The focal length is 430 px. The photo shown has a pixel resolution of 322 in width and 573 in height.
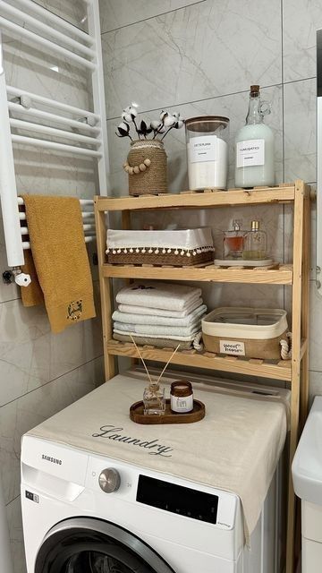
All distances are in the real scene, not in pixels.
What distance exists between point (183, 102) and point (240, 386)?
1.00 m

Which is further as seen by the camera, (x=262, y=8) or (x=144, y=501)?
(x=262, y=8)

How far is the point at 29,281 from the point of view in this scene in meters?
1.23

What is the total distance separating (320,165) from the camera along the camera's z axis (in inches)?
49.9

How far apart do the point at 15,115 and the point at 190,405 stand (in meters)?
1.01

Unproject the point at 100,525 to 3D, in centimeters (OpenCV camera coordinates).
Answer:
(-14, 57, 101)

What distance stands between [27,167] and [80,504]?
0.99 m

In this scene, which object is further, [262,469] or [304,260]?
[304,260]

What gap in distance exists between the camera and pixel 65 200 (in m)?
1.36

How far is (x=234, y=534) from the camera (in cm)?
88

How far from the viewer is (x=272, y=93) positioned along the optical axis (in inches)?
53.0

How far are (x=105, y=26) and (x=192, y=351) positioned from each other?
1262mm

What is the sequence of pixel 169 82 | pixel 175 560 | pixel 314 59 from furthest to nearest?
pixel 169 82 > pixel 314 59 > pixel 175 560

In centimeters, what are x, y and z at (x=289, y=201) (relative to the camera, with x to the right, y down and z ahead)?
(40, -26, 133)

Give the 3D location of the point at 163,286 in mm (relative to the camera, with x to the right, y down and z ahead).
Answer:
(8, 2, 1532)

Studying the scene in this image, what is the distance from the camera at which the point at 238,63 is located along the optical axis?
4.56 feet

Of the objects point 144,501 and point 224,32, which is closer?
point 144,501

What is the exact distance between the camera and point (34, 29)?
4.44 feet

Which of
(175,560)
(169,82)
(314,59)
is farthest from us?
(169,82)

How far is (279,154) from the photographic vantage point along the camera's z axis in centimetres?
136

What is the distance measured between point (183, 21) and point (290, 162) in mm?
622

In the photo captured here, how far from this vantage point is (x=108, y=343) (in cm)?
152

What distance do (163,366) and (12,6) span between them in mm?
1277
